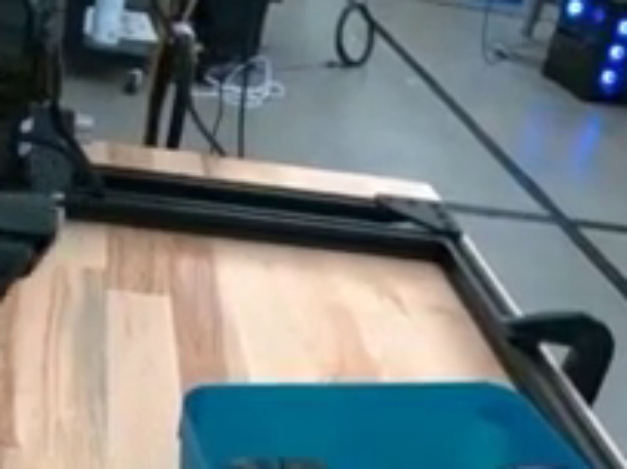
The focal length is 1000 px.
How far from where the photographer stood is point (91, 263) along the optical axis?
699 millimetres

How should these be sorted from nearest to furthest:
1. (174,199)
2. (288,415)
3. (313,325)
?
(288,415)
(313,325)
(174,199)

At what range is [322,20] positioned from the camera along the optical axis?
526.5 cm

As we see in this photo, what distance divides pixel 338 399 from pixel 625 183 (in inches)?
141.34

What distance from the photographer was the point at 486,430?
53.6cm

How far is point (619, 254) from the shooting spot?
3255 mm

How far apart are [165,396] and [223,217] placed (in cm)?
24.3

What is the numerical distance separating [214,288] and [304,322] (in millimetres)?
68

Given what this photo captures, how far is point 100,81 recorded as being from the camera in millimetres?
3519

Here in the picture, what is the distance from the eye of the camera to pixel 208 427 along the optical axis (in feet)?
1.563

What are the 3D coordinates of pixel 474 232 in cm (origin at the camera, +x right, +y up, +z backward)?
(47.4, -0.2, -315.4)

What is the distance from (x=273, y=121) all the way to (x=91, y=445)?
127.23 inches

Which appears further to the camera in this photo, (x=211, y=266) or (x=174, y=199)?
(x=174, y=199)

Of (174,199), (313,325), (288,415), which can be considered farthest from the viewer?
(174,199)

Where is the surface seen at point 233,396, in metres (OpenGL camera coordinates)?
(-0.039, -0.078, -0.476)

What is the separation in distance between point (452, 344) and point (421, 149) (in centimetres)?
307.8

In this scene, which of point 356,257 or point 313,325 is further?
point 356,257

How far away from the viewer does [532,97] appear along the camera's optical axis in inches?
186.68

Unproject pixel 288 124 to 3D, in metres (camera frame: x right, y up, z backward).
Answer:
(-0.104, 0.391, -3.702)

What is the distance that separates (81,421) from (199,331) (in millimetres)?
133

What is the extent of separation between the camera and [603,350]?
70.8 centimetres

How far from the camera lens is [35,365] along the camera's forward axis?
1.871 feet
